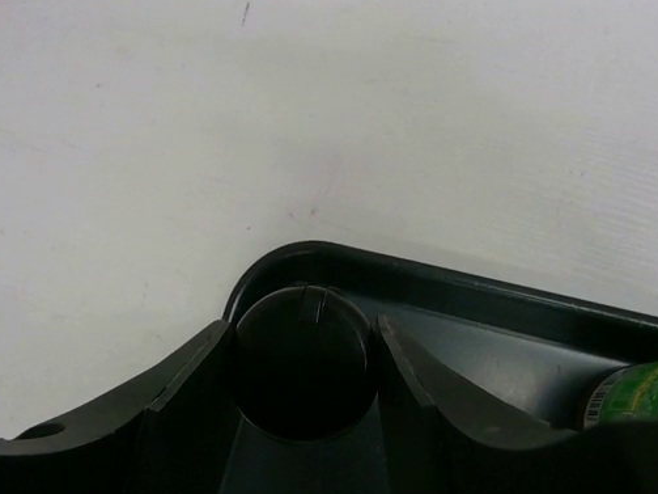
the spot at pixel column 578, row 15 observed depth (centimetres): 26.8
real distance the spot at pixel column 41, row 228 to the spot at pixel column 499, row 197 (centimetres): 24.5
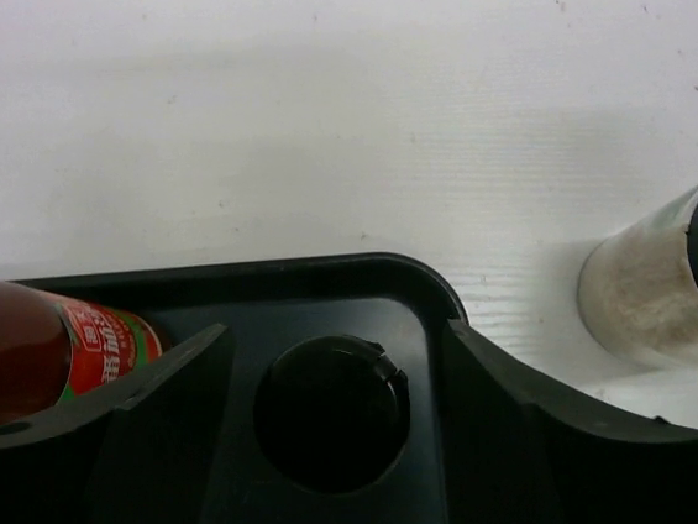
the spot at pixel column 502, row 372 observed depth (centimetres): 9.9
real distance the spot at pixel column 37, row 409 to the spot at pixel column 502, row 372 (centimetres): 13.5
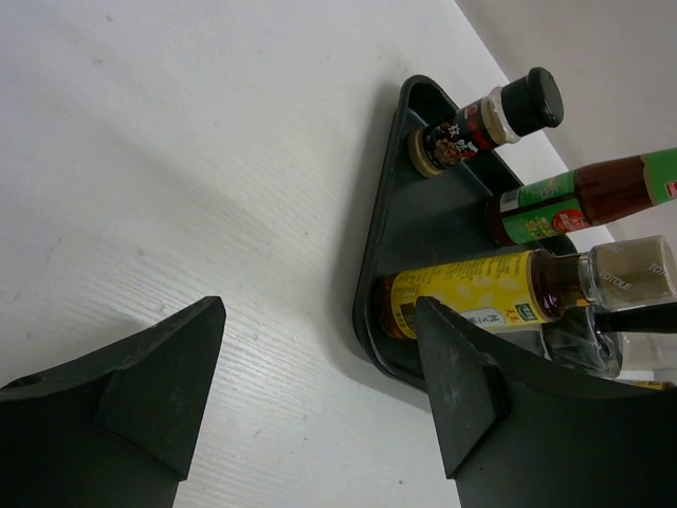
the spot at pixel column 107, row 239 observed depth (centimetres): 17.0
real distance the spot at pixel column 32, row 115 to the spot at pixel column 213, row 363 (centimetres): 12.2
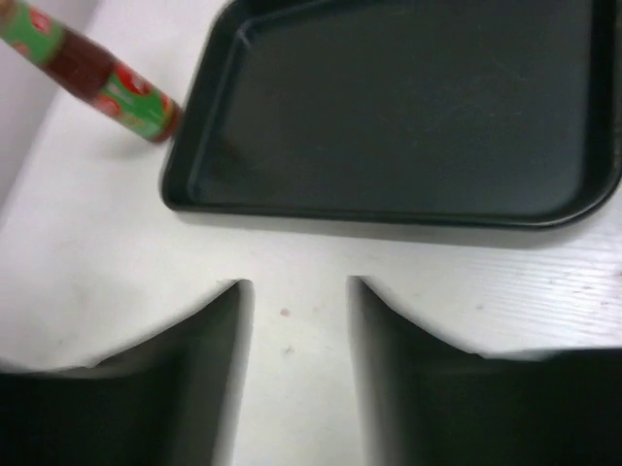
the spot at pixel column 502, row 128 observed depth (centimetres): 23.9
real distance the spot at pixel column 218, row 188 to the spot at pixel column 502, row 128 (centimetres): 23.5
